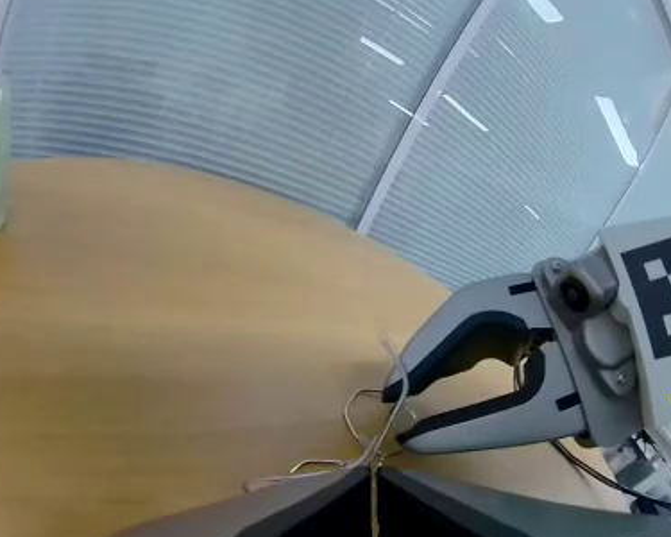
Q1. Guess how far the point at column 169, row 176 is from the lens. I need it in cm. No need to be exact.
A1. I'd say 48cm.

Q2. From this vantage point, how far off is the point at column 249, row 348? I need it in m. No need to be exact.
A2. It's roughly 0.18m from the lens.

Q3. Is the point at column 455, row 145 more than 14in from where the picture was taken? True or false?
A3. true

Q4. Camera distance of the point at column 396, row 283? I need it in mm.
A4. I'd say 444mm.

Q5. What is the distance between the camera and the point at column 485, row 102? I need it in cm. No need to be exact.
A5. Roughly 68cm.

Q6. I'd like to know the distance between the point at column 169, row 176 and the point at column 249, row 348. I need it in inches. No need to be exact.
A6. I'd say 18in.

